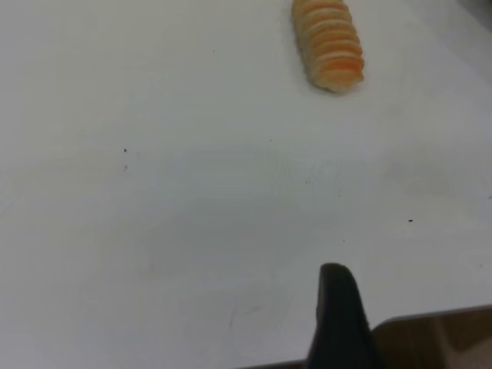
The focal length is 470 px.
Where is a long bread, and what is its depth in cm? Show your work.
Position in the image: (329, 42)
Edges: (298, 50), (359, 38)
Apparent span = sqrt((359 - 298)^2 + (50 - 38)^2) = 62 px
Physical span: about 7.1 cm
Depth = focal length * physical span / apparent span = 470 * 7.1 / 62 = 53.8 cm
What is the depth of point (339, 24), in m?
0.52
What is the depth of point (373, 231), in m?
0.45
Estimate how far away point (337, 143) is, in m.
0.50
